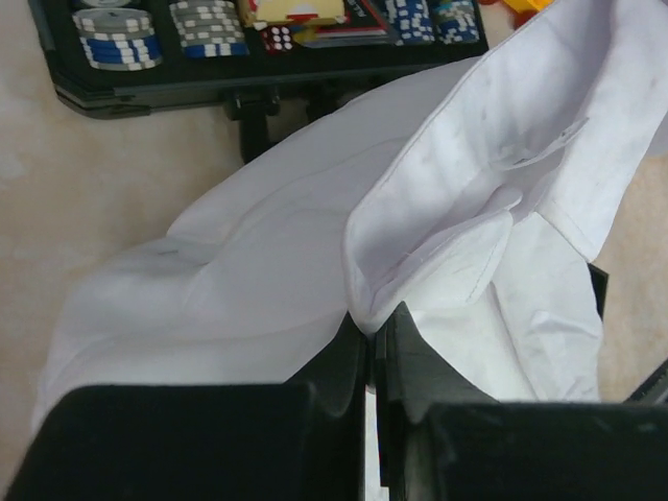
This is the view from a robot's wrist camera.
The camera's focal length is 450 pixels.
Tell me if the spot at (601, 147) is beyond 27 cm from the camera.
no

If you measured from the camera, would the spot at (638, 257) or the spot at (7, 67) be closer?
the spot at (7, 67)

Straight-line distance, the spot at (7, 67) to the spot at (182, 186) (centimeters)?
11.6 cm

How far into the scene is the spot at (412, 206), counting from the camera (centimeters)?
14.7 cm

What is the depth value of the spot at (504, 135) (centimeters)?
15.9 cm

need distance the spot at (638, 257) to the spot at (601, 147)
In centimeters, please.
51.8 cm

please estimate depth for the spot at (638, 429)
In centimeters, please.
3.0 cm

